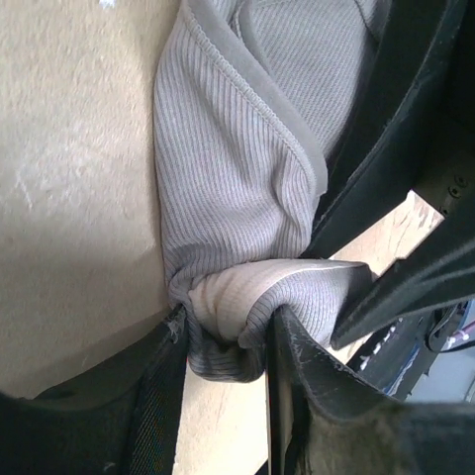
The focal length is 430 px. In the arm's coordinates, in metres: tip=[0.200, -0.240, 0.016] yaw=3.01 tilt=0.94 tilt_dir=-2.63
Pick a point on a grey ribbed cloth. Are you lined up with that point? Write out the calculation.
Grey ribbed cloth: pixel (229, 123)
Going straight down, the gripper lands at: (235, 313)
Error right in the picture ~ -0.004 m
Error up in the picture ~ 0.064 m
Picture right, in the arm's axes = (cos(yaw), sin(yaw)) = (cos(3.01), sin(3.01)) = (-0.991, 0.131)
Picture up, in the arm's axes = (-sin(yaw), cos(yaw)) = (-0.131, -0.991)
Move = error right * picture right + error up * picture up = -0.004 * (-0.991, 0.131) + 0.064 * (-0.131, -0.991) = (-0.004, -0.064) m
Target = tip + move = (0.200, -0.240) + (-0.004, -0.064) = (0.196, -0.304) m
Length of the move = sqrt((-0.004)**2 + (-0.064)**2) = 0.064 m
Lined up (within 0.02 m)? 0.064 >= 0.02, so no
